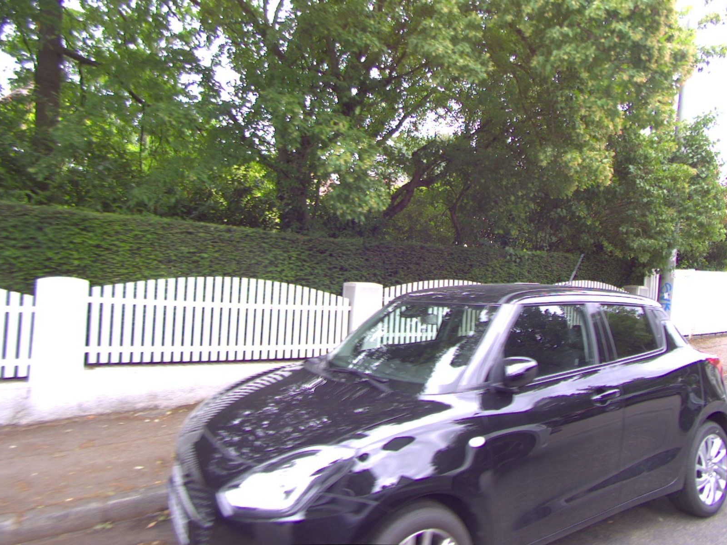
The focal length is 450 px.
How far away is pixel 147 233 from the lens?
5.10 metres

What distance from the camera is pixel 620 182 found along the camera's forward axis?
905cm

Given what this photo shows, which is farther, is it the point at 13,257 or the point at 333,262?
the point at 333,262

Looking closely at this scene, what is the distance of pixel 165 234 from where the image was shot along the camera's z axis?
5197mm

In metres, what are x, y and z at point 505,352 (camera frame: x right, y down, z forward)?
(1.32, 0.72, 4.21)

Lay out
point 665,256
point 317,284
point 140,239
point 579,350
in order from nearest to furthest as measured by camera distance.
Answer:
point 579,350, point 140,239, point 317,284, point 665,256

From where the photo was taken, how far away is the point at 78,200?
21.5ft

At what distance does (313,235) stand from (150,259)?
2262 mm

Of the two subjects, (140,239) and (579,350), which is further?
(140,239)

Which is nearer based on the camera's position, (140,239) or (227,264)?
(140,239)

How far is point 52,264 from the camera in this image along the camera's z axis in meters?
4.60

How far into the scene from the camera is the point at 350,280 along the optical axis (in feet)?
21.6

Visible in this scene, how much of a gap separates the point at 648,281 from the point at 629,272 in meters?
0.48

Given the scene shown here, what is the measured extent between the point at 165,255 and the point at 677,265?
12034 mm

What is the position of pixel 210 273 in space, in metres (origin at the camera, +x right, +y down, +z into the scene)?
(-1.91, 0.01, 5.51)

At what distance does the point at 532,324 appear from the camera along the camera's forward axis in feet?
10.1

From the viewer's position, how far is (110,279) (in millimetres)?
4933

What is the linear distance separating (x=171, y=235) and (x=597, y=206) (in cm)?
892

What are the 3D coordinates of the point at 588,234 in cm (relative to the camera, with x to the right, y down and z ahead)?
(459, -76, 930)

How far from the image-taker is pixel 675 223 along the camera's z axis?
9760 mm

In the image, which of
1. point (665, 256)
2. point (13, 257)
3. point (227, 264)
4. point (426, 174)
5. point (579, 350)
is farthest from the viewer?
point (665, 256)

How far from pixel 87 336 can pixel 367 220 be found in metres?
4.56

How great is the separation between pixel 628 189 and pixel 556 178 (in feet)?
11.6
